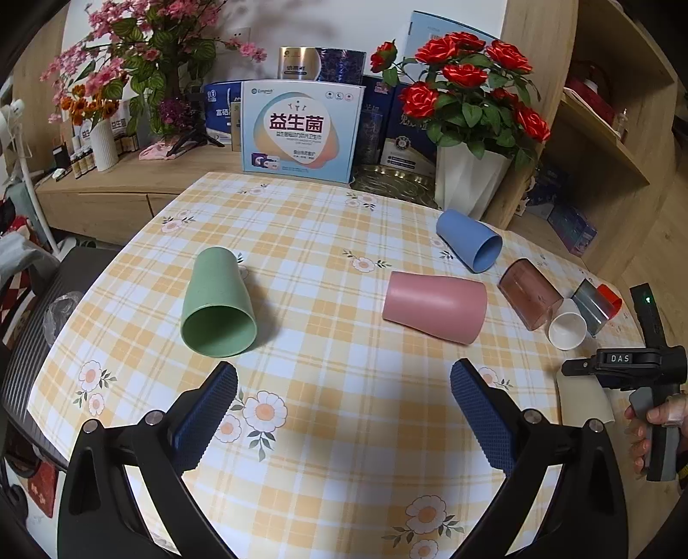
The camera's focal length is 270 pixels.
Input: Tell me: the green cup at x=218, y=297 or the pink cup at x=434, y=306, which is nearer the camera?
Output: green cup
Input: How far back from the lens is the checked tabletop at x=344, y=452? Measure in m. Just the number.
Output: 0.191
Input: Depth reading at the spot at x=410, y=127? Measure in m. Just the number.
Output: 0.611
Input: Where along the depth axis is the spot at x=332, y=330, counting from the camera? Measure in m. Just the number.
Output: 0.277
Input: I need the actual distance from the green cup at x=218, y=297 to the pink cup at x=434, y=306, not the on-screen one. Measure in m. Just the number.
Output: 0.199
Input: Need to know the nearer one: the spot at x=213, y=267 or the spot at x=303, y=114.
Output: spot at x=213, y=267
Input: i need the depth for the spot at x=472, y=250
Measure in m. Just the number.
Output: 0.349
